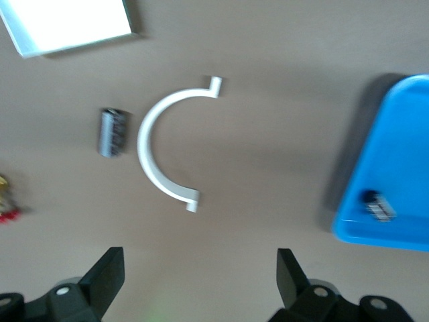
distance from the white curved bracket at (145, 140) to the spot at pixel (166, 206) is roughly 12.1 cm
The nearer to the camera, of the spot at pixel (166, 206) and the capacitor at (113, 133), is the capacitor at (113, 133).
The estimated depth of the white curved bracket at (145, 140) from the camera is 35.5 cm.
